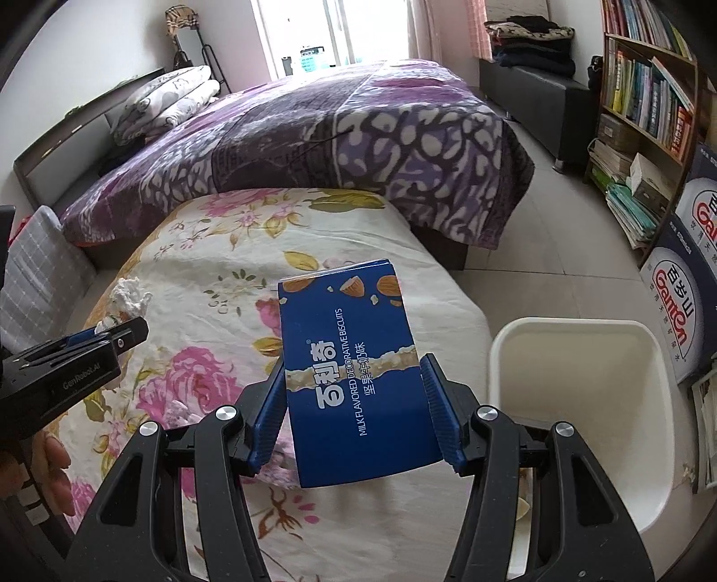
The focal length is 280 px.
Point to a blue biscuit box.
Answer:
(354, 381)

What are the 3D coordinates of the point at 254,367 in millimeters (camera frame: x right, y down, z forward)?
(-95, 69, 234)

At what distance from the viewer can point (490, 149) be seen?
35.6 centimetres

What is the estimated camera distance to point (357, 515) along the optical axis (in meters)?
0.146

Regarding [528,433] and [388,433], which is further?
[388,433]

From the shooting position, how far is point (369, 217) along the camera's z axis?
1.161ft

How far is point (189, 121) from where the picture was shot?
107.5 cm

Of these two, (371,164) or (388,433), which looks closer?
(388,433)

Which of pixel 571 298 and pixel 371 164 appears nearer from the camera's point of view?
pixel 371 164

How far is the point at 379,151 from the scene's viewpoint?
1.291ft

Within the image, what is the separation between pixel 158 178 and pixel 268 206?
1.278 ft

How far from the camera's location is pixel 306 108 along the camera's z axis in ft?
1.515

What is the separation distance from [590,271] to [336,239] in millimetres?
673

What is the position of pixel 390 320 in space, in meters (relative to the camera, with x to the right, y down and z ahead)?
(0.013, 0.011, 0.113)

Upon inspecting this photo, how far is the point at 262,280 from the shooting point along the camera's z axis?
0.975ft

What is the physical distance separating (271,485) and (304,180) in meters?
0.440

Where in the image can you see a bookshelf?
(645, 112)

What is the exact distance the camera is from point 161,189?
510mm

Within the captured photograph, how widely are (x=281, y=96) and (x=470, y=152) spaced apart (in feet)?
1.901

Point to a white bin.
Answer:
(578,358)
